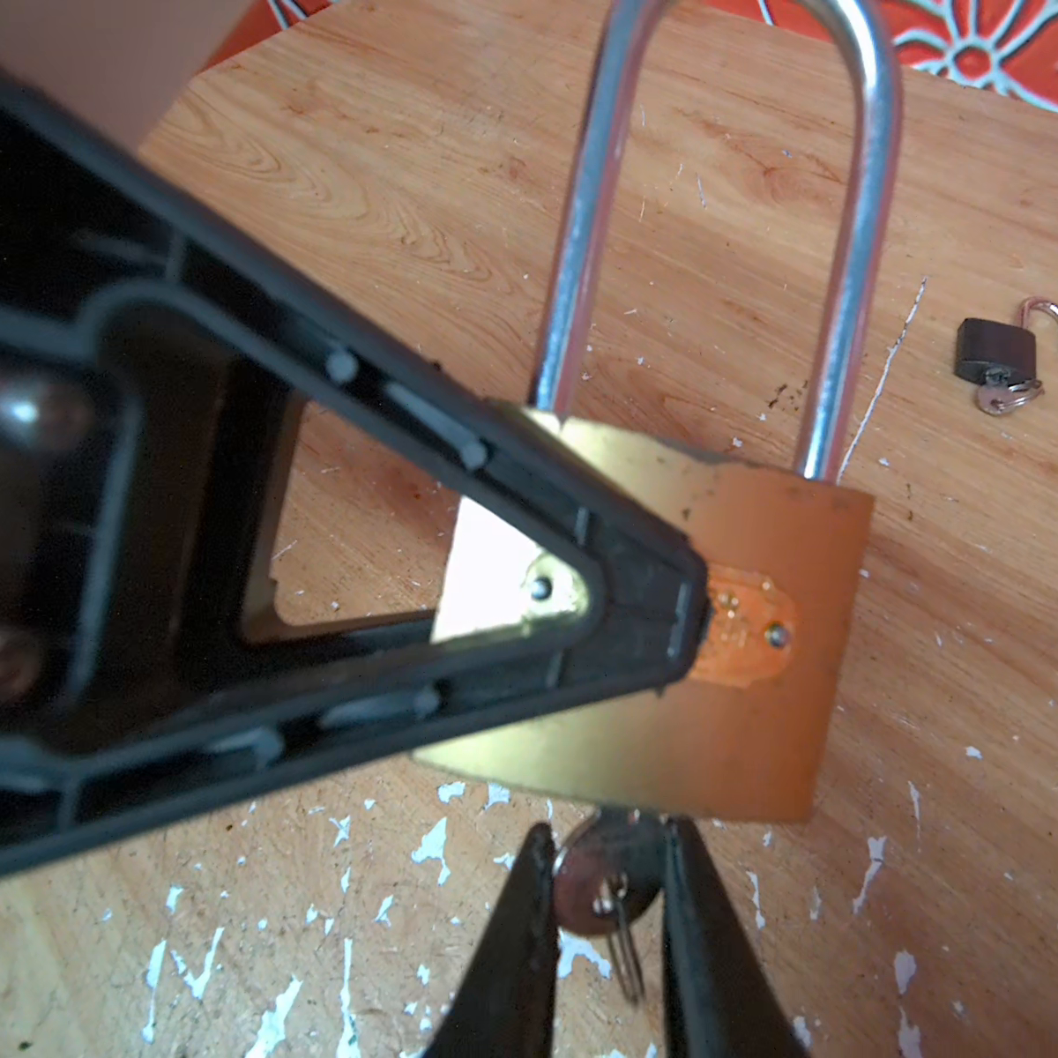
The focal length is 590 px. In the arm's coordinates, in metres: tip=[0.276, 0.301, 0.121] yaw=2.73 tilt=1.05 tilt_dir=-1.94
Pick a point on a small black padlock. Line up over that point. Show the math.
Small black padlock: pixel (993, 346)
Spot straight below the gripper: (603, 849)
Error right in the image ≈ 0.171 m
Error up in the image ≈ 0.195 m
Image right, in the arm's axes = (cos(yaw), sin(yaw)) = (cos(2.73), sin(2.73)) = (-0.916, 0.400)
Image up, in the arm's axes = (-sin(yaw), cos(yaw)) = (-0.400, -0.916)
Move = error right × image right + error up × image up = 0.171 × (-0.916, 0.400) + 0.195 × (-0.400, -0.916) = (-0.235, -0.110) m
New position = tip + move = (0.276, 0.301) + (-0.235, -0.110) = (0.041, 0.191) m
Distance to move = √((-0.235)² + (-0.110)²) = 0.259 m
Already lined up (within 0.02 m)? 0.259 ≥ 0.02, so no
